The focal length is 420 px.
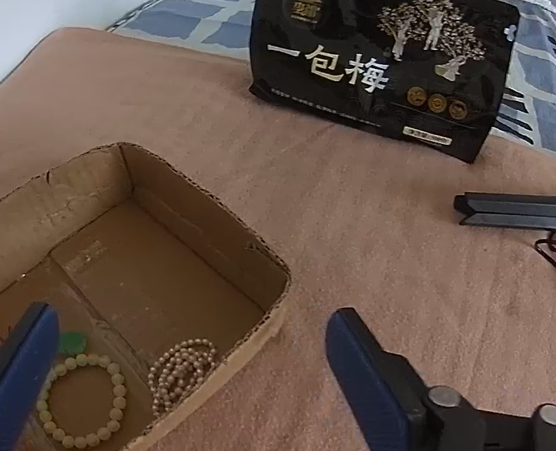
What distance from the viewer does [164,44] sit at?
0.474m

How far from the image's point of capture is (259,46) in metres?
0.368

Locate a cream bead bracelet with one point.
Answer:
[86,400]

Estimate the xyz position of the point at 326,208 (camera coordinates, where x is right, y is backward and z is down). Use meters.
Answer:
(0.040, -0.339, -0.013)

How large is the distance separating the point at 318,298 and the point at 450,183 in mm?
173

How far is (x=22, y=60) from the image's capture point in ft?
1.482

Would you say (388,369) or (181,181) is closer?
(388,369)

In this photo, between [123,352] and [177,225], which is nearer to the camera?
[123,352]

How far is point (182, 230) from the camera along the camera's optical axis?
28.9cm

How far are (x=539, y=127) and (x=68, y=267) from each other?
0.550m

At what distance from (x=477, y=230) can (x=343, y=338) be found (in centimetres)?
28.4

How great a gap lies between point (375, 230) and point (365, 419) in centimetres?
25.4

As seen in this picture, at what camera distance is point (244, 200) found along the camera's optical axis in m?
0.337

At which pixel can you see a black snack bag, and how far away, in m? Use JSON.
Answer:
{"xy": [383, 55], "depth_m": 0.351}

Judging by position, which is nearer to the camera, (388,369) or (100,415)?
(388,369)

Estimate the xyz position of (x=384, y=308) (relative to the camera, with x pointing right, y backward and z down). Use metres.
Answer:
(0.077, -0.287, 0.058)

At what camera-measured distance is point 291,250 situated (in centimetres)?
31.1

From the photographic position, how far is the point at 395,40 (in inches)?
13.43

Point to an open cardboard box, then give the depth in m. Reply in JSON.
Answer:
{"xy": [219, 226], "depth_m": 0.257}

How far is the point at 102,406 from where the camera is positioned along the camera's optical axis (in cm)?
22.5

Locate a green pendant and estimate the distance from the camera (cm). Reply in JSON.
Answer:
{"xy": [72, 342], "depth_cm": 24.7}

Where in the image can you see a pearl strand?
[185,366]
